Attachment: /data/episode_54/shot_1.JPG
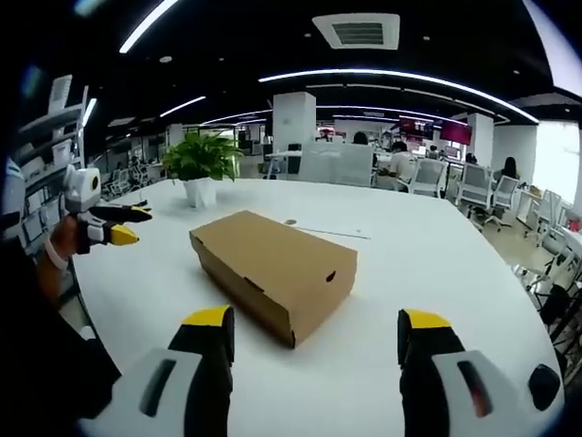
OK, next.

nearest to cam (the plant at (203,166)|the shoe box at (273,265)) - the shoe box
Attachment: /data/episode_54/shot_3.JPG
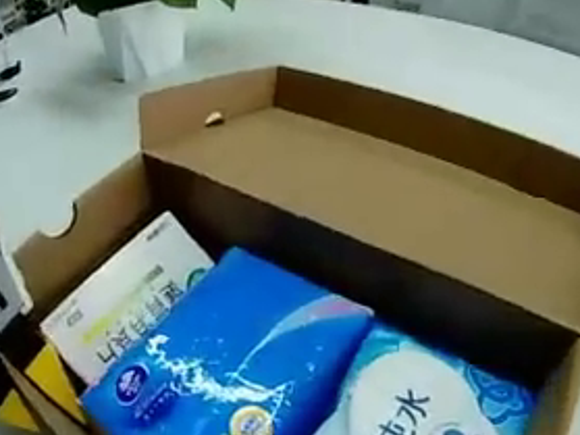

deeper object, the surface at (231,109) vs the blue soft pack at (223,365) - the surface at (231,109)
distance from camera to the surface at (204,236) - 11.4 inches
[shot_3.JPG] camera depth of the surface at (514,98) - 20.7 inches
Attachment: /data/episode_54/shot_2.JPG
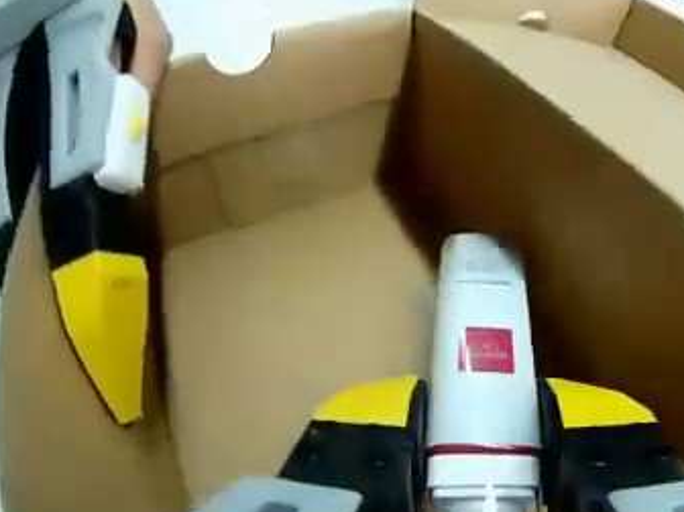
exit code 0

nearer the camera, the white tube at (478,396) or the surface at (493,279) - the white tube at (478,396)
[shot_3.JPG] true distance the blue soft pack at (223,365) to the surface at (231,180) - 4.4 inches
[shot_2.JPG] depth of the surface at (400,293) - 7.2 inches
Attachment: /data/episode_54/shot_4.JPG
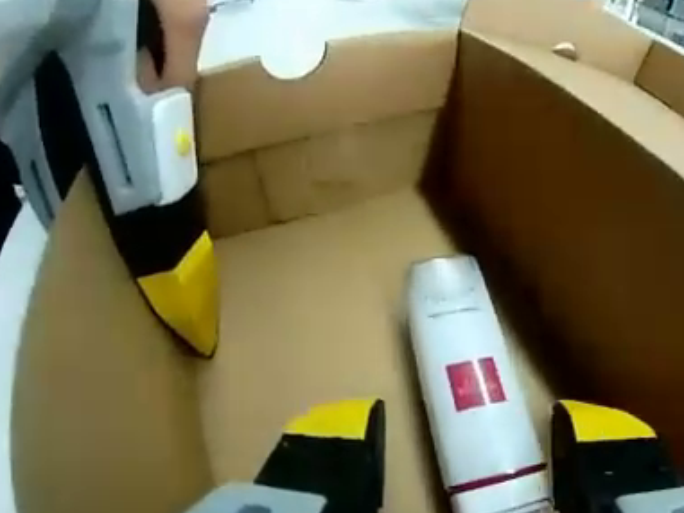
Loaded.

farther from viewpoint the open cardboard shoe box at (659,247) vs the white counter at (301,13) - the white counter
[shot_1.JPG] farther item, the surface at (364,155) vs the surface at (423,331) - the surface at (364,155)
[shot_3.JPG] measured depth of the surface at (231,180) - 10.4 inches
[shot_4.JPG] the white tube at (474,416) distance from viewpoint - 3.8 inches
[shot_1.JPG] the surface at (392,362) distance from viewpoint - 7.4 inches
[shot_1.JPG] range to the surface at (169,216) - 28.4 inches
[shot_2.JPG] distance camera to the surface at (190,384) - 6.5 inches
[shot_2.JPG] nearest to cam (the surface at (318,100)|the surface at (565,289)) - the surface at (565,289)
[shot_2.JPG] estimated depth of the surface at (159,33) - 5.3 inches
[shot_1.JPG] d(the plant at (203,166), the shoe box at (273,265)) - 24.3 inches
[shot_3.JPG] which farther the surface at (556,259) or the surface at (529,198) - the surface at (529,198)
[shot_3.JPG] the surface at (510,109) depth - 19.7 inches
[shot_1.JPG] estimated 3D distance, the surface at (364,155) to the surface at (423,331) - 43.9 inches
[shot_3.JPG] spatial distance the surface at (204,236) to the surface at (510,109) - 16.8 inches
